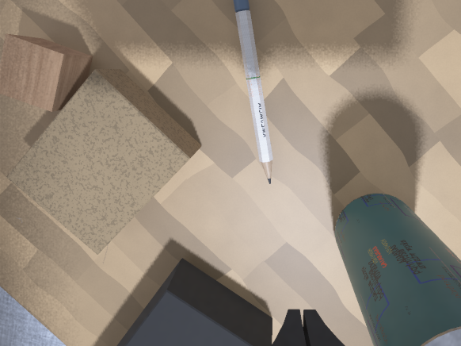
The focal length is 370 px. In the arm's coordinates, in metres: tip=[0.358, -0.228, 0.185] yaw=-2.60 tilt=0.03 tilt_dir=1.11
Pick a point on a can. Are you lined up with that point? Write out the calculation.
Can: at (413, 280)
Spot straight below the gripper: (284, 177)
Offset right in the picture ~ 0.047 m
Offset up in the picture ~ -0.012 m
Picture right, in the arm's axes = (cos(yaw), sin(yaw)) = (cos(-2.60), sin(-2.60)) = (-0.857, -0.516)
Picture up, in the arm's axes = (-sin(yaw), cos(yaw)) = (0.516, -0.857)
Move = offset right * picture right + offset up * picture up = 0.047 * (-0.857, -0.516) + (-0.012) * (0.516, -0.857) = (-0.046, -0.014) m
Target = tip + move = (0.358, -0.228) + (-0.046, -0.014) = (0.312, -0.242) m
Length of the move = sqrt((-0.046)**2 + (-0.014)**2) = 0.048 m
Lined up (within 0.02 m)? 0.048 >= 0.02, so no
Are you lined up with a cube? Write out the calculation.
Cube: at (41, 71)
Spot straight below the gripper: (284, 177)
Offset right in the picture ~ -0.136 m
Offset up in the picture ~ 0.069 m
Picture right, in the arm's axes = (cos(yaw), sin(yaw)) = (cos(-2.60), sin(-2.60)) = (-0.857, -0.516)
Picture up, in the arm's axes = (-sin(yaw), cos(yaw)) = (0.516, -0.857)
Move = offset right * picture right + offset up * picture up = -0.136 * (-0.857, -0.516) + 0.069 * (0.516, -0.857) = (0.152, 0.011) m
Target = tip + move = (0.358, -0.228) + (0.152, 0.011) = (0.510, -0.217) m
Length of the move = sqrt(0.152**2 + 0.011**2) = 0.152 m
Lined up (within 0.02 m)? 0.152 >= 0.02, so no
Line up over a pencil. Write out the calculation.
Pencil: at (253, 79)
Spot straight below the gripper: (284, 177)
Offset right in the picture ~ -0.020 m
Offset up in the picture ~ 0.063 m
Picture right, in the arm's axes = (cos(yaw), sin(yaw)) = (cos(-2.60), sin(-2.60)) = (-0.857, -0.516)
Picture up, in the arm's axes = (-sin(yaw), cos(yaw)) = (0.516, -0.857)
Move = offset right * picture right + offset up * picture up = -0.020 * (-0.857, -0.516) + 0.063 * (0.516, -0.857) = (0.050, -0.044) m
Target = tip + move = (0.358, -0.228) + (0.050, -0.044) = (0.408, -0.272) m
Length of the move = sqrt(0.050**2 + (-0.044)**2) = 0.067 m
Already lined up (within 0.02 m)? 0.067 >= 0.02, so no
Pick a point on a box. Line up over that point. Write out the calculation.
Box: at (103, 158)
Spot straight below the gripper: (284, 177)
Offset right in the picture ~ -0.104 m
Offset up in the picture ~ 0.021 m
Picture right, in the arm's axes = (cos(yaw), sin(yaw)) = (cos(-2.60), sin(-2.60)) = (-0.857, -0.516)
Picture up, in the arm's axes = (-sin(yaw), cos(yaw)) = (0.516, -0.857)
Move = offset right * picture right + offset up * picture up = -0.104 * (-0.857, -0.516) + 0.021 * (0.516, -0.857) = (0.100, 0.036) m
Target = tip + move = (0.358, -0.228) + (0.100, 0.036) = (0.458, -0.192) m
Length of the move = sqrt(0.100**2 + 0.036**2) = 0.106 m
Already lined up (within 0.02 m)? 0.106 >= 0.02, so no
